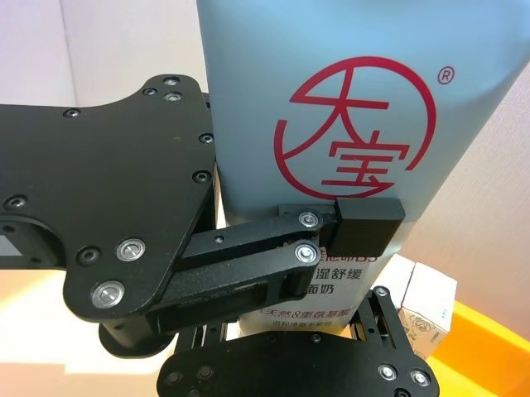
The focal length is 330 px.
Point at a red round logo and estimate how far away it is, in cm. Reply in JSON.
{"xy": [365, 156], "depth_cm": 8.1}
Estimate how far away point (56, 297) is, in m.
0.32
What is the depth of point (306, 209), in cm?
8.9
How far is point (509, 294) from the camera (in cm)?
30.5
